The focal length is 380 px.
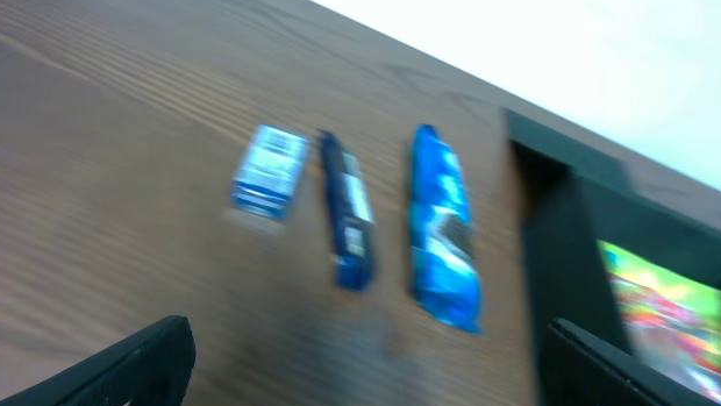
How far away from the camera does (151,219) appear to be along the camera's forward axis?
0.801 ft

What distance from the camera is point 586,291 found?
24.9 cm

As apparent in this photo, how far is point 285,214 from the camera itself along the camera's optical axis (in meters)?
0.281

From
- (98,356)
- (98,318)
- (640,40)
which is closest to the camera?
(98,356)

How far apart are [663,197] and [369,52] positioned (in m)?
0.459

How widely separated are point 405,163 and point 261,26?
0.255 m

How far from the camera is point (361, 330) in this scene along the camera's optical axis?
0.796 ft

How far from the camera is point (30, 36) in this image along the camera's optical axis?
0.316 metres

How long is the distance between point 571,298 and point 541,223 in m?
0.087

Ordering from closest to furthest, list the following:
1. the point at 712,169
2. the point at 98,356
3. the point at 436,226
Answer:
the point at 98,356 → the point at 436,226 → the point at 712,169

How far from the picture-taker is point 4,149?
0.242m

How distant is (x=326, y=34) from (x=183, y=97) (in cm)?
24.3

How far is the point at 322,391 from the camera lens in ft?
0.692

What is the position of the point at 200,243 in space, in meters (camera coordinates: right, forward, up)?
(-0.104, 0.245, -0.026)

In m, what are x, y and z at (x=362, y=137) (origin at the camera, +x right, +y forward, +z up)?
(0.002, 0.377, 0.065)

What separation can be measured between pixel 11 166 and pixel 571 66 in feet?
2.134

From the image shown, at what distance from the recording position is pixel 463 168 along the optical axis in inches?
15.79

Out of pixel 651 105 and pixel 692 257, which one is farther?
pixel 651 105

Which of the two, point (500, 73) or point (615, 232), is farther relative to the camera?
point (500, 73)

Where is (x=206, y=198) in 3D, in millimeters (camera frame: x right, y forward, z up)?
(-110, 269, 3)

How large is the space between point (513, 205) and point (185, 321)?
1.173 ft

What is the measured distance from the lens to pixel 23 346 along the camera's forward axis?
180mm

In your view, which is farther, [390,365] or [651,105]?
[651,105]
